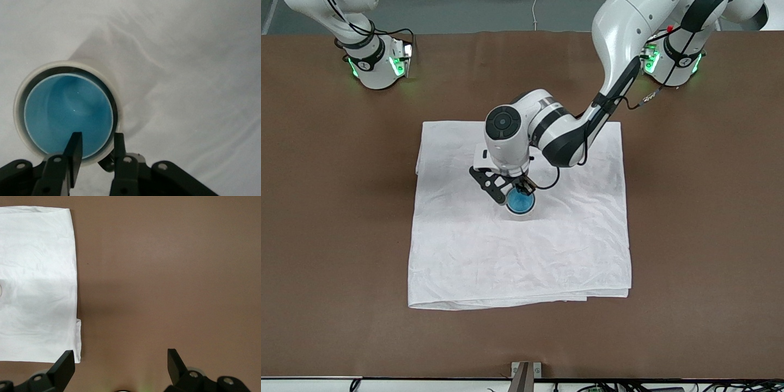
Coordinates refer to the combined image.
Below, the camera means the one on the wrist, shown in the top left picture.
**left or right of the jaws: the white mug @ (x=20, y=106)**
left

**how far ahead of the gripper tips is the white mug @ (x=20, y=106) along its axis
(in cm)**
1.2 cm

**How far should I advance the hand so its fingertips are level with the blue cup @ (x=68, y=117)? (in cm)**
6.2 cm

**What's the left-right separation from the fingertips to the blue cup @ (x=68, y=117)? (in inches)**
left 1.4 in

